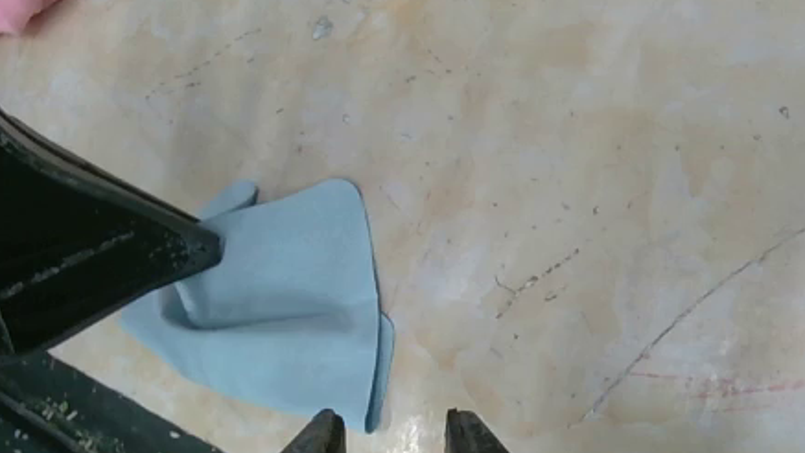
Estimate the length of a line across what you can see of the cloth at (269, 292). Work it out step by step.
Actual size ≈ 8.0 cm
Endpoints: (241, 401), (295, 194)
Apparent size = sqrt((295 - 241)^2 + (401 - 194)^2) = 214 px
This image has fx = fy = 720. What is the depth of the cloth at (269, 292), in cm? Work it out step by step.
Depth = focal length * actual size / apparent size = 720 * 8.0 / 214 = 26.9 cm
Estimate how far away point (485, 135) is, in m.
0.230
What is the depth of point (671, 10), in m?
0.202
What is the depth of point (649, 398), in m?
0.198
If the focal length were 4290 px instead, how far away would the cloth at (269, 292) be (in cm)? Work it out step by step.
Depth = focal length * actual size / apparent size = 4290 * 8.0 / 214 = 160.4 cm
